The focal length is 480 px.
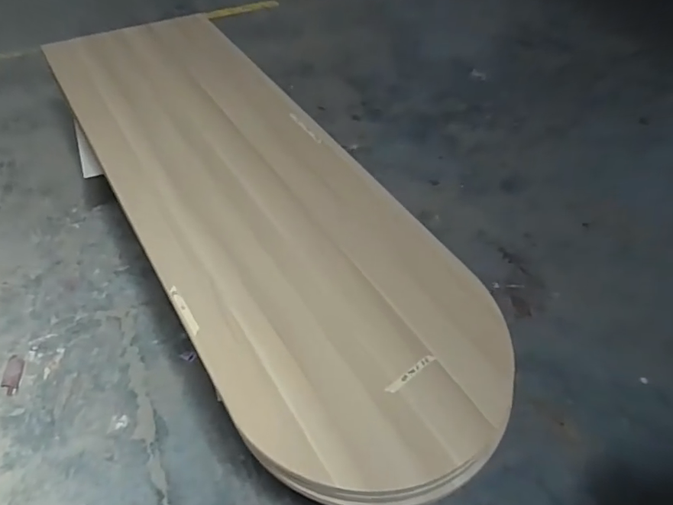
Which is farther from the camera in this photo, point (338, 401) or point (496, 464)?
point (496, 464)

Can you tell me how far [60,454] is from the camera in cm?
148.9

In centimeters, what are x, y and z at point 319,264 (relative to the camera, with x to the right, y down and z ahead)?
(-5.3, 3.8, 148.5)

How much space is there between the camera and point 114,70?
2.177m

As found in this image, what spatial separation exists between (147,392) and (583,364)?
1509 millimetres

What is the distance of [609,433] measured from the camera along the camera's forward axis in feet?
4.864

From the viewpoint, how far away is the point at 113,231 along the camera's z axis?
207.6 centimetres

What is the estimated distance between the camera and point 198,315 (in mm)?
1292

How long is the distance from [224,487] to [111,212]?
134.7 centimetres

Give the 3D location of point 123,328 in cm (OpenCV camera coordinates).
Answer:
(-80.3, 28.4, 177.0)

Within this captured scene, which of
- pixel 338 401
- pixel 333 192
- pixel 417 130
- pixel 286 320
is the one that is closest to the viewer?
pixel 338 401

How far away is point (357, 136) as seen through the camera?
261.4 centimetres

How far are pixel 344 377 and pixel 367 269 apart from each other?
394 millimetres

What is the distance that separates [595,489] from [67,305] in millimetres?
1917

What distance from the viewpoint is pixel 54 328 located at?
175.9 centimetres

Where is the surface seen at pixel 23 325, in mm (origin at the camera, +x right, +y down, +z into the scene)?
(-1179, 273, 1760)

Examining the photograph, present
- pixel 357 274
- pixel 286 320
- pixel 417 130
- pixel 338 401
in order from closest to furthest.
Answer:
1. pixel 338 401
2. pixel 286 320
3. pixel 357 274
4. pixel 417 130

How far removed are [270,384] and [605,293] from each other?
5.302 feet

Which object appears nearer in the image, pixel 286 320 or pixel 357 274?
pixel 286 320

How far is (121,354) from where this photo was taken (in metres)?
1.705

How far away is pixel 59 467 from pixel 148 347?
0.449 meters

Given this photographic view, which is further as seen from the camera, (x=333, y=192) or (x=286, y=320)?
(x=333, y=192)

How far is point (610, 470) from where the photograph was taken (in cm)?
141.1
